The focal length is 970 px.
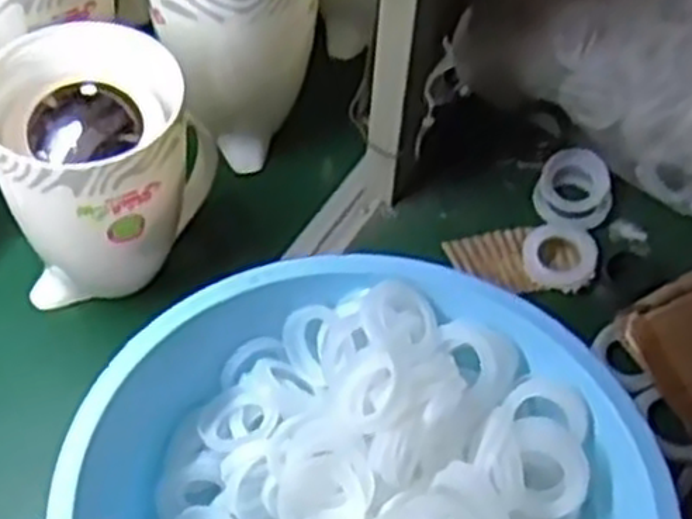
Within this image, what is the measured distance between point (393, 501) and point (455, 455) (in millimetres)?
64

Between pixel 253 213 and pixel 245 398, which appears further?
pixel 253 213

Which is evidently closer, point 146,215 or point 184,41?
point 146,215

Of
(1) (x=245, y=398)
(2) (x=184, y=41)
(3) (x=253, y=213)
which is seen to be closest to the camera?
(1) (x=245, y=398)

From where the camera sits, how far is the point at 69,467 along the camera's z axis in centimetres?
57.0

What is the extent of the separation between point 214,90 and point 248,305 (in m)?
0.265

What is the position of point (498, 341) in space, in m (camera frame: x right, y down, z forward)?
(0.103, 0.058, 0.671)

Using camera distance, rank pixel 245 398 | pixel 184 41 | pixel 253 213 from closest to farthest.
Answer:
pixel 245 398
pixel 184 41
pixel 253 213

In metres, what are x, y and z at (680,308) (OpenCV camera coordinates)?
(0.262, 0.043, 0.794)

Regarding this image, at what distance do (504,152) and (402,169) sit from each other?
15.2cm

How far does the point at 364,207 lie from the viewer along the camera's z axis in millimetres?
901

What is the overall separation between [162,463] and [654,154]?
0.525 m

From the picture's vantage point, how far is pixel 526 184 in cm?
91.4

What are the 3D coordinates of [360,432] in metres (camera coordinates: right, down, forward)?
(0.009, 0.114, 0.622)

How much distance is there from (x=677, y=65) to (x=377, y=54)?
0.262m

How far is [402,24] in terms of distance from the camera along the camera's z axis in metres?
0.752

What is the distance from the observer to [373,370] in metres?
0.645

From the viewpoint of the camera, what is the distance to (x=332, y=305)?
672mm

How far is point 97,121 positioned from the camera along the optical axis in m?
0.737

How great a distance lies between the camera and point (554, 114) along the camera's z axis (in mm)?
910

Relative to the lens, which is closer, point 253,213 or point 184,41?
point 184,41

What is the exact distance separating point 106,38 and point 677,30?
47.1cm

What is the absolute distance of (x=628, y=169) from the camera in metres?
0.917
